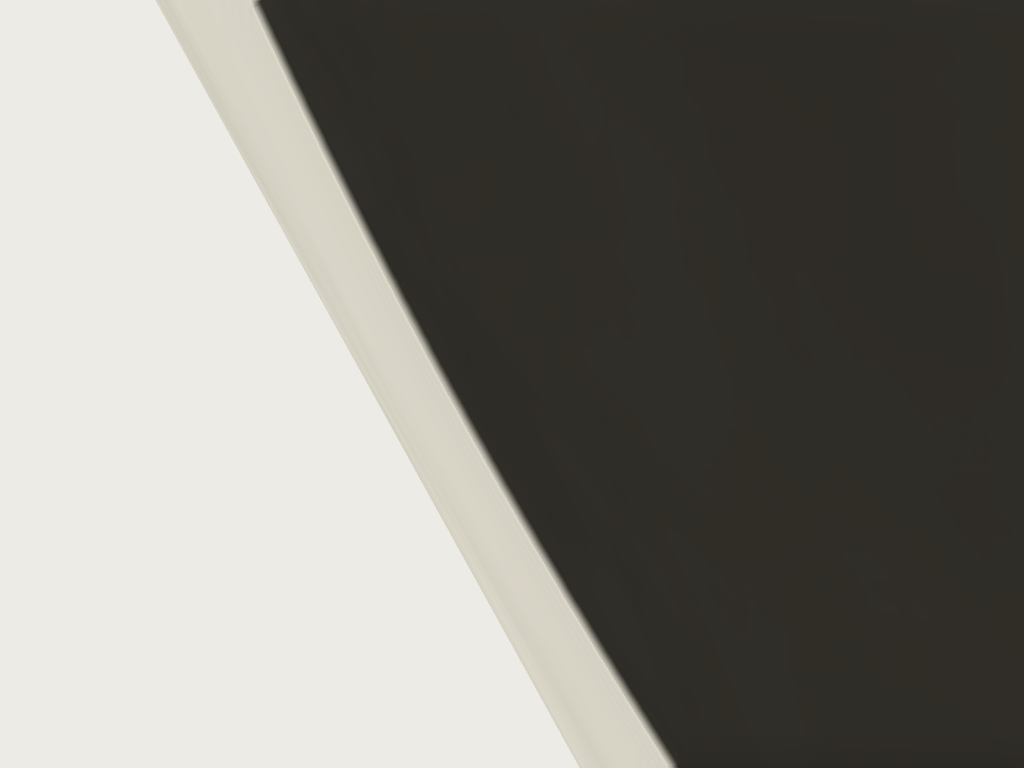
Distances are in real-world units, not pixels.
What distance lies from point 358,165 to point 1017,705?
2.128 ft

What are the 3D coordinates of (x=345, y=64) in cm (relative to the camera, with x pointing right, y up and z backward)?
(-12.7, 24.4, -46.7)

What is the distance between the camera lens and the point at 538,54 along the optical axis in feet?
0.674

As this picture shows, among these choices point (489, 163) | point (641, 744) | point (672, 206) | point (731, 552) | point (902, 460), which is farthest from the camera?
point (489, 163)

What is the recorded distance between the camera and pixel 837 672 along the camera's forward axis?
0.233 meters

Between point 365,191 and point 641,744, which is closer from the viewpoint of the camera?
point 641,744

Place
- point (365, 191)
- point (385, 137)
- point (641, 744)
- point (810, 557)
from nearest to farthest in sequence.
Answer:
point (641, 744), point (810, 557), point (385, 137), point (365, 191)

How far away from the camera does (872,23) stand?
10.3 cm

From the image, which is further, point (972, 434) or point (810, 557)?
point (810, 557)

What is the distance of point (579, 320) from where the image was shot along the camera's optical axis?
293 mm

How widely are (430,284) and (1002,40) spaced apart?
54.6 centimetres

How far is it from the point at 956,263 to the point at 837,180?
28mm

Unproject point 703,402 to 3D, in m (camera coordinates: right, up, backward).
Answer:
(0.070, -0.007, -0.222)

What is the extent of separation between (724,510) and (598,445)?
0.397 ft

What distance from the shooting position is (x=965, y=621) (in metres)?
0.155

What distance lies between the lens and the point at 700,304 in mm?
192

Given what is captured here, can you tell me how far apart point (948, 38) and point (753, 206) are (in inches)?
2.25

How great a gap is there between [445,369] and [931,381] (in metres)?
0.727

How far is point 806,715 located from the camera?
283mm

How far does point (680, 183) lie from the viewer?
0.562 feet

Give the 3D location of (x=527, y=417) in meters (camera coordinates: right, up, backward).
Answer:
(0.013, -0.028, -0.509)

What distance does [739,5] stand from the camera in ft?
0.410

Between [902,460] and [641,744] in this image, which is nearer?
[641,744]
